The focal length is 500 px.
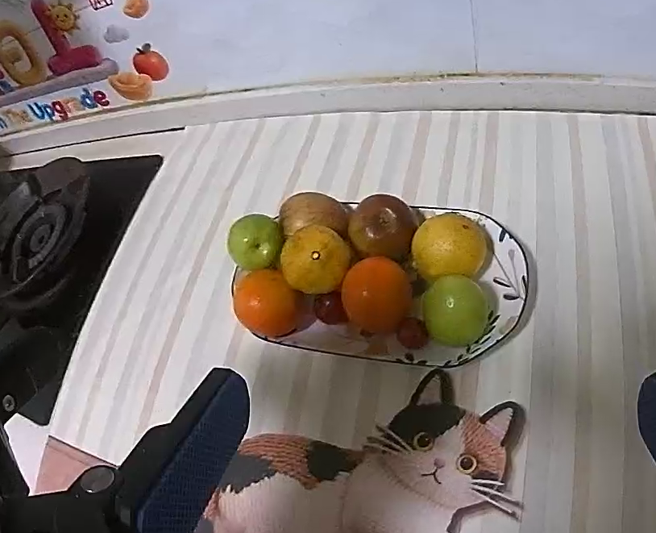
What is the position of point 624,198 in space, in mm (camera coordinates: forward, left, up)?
(432, -294, 66)

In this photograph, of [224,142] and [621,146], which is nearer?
[621,146]

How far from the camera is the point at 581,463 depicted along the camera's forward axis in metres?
0.32

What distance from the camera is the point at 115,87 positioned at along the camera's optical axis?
0.70m

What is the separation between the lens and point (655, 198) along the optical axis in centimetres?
41.9

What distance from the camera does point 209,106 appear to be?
2.196 feet

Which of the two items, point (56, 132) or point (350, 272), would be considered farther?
point (56, 132)

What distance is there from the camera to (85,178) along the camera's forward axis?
62.7 cm

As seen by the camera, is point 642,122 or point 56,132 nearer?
point 642,122

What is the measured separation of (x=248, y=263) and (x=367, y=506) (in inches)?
9.20

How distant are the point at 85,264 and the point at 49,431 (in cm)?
22.3

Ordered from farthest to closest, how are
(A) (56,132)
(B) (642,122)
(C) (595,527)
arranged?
1. (A) (56,132)
2. (B) (642,122)
3. (C) (595,527)

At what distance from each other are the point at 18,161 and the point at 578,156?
100.3 centimetres

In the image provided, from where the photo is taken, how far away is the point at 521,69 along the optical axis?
0.50 meters

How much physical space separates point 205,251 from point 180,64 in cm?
27.2

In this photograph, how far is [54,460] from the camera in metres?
0.47

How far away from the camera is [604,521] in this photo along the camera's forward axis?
29.3cm

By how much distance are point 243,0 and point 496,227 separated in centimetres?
38.6

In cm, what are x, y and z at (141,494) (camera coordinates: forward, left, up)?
(7.9, 3.5, -4.0)

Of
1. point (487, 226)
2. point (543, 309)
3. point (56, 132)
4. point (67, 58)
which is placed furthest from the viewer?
point (56, 132)

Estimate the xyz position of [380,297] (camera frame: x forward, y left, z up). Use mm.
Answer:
(397, -42, -25)

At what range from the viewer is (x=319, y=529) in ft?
1.19

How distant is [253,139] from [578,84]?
41.4cm
